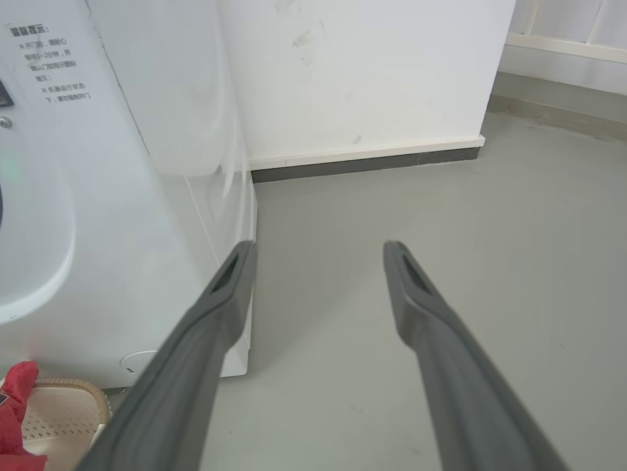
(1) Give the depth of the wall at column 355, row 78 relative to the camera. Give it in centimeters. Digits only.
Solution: 78.6
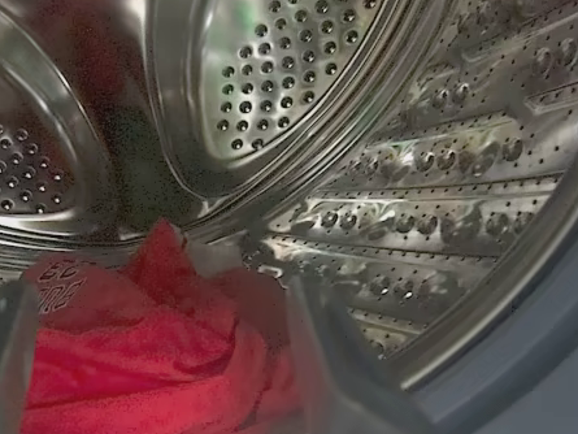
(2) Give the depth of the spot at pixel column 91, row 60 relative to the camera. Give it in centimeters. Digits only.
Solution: 44.3
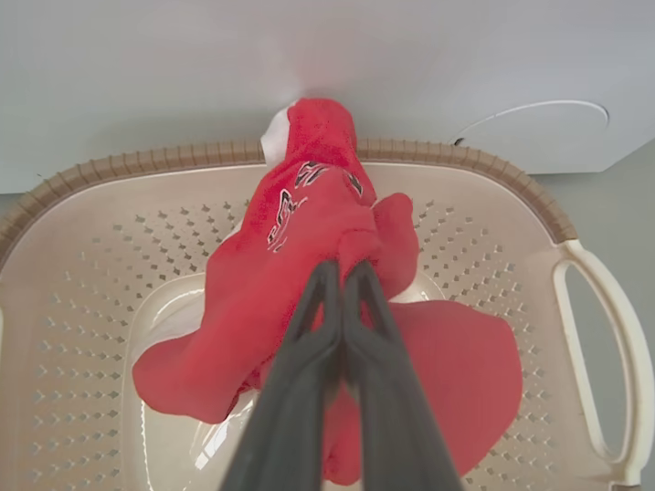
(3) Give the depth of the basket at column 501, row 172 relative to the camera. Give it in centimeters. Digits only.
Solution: 23.7
